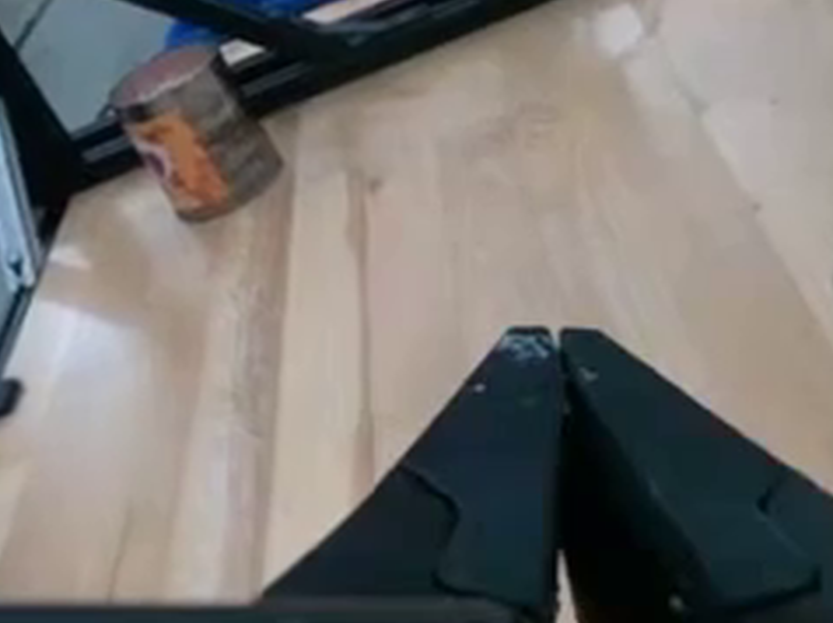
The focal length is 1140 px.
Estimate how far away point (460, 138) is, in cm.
67.2
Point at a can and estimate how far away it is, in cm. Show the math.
Pixel: (201, 141)
Endpoints: (152, 61), (239, 205)
Apparent size = √((239 - 152)² + (205 - 61)²) = 168 px
True size ≈ 10.4 cm
Distance = focal length × true size / apparent size = 1140 × 10.4 / 168 = 70.6 cm
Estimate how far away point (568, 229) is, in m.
0.554
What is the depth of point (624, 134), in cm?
60.3
